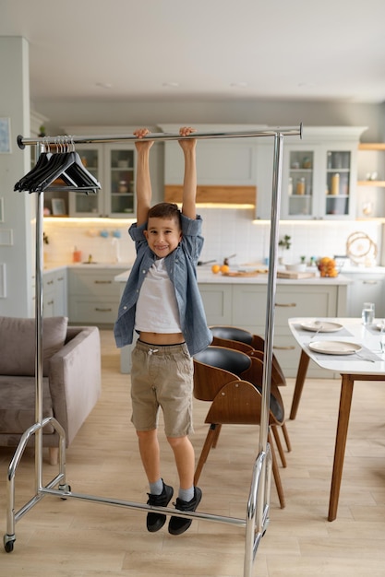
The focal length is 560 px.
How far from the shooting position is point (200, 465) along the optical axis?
275cm

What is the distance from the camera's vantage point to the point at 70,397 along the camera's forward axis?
3.02 m

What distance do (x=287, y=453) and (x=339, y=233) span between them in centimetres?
437

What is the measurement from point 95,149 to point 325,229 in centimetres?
304

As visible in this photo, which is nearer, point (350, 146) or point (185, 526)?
point (185, 526)

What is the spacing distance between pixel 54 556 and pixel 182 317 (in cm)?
107

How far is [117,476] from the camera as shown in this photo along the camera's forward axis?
292 centimetres

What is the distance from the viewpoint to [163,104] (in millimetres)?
7023

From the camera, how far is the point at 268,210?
6750mm

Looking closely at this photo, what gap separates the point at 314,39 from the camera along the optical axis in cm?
456

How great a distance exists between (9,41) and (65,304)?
3130 mm

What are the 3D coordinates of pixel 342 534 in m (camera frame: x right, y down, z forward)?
(0.65, 1.06, 2.41)

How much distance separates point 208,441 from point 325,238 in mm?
4860

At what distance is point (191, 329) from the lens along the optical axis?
221 cm

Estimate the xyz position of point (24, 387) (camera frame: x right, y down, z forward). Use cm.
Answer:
(-94, 56, 314)

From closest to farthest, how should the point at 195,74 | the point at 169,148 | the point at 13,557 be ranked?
1. the point at 13,557
2. the point at 195,74
3. the point at 169,148

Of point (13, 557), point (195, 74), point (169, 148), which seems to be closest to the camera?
point (13, 557)

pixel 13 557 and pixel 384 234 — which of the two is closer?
pixel 13 557

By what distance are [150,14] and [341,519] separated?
3.52 m

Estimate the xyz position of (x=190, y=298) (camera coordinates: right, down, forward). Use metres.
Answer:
(-0.01, 0.04, 2.23)

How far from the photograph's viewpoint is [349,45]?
4703mm

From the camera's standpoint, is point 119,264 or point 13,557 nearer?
point 13,557

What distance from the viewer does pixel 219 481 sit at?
289cm
